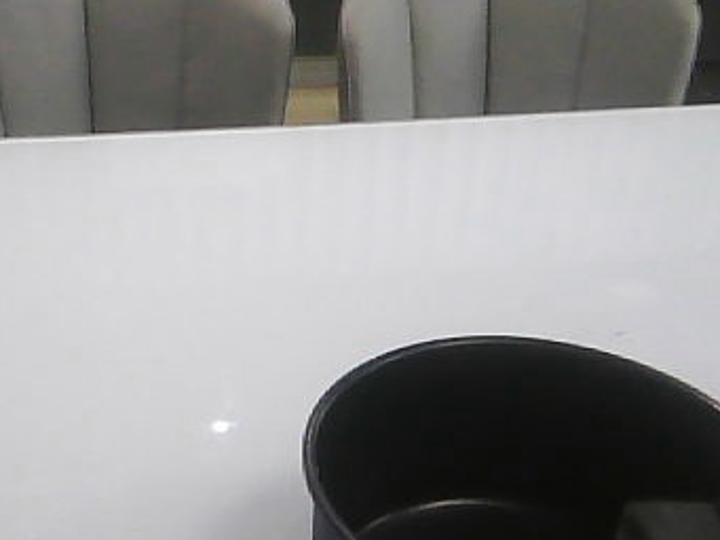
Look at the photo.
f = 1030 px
- distance camera to the spot at pixel (556, 197): 81.5 cm
- camera depth of the spot at pixel (212, 72): 130.3 cm
- sensor-to-spot at pixel (389, 100) distance: 133.7 cm
- the spot at pixel (516, 528) distance to camera: 46.4 cm
- depth of the spot at pixel (471, 171): 85.4 cm
- the spot at pixel (417, 271) z distance from camera: 69.1 cm
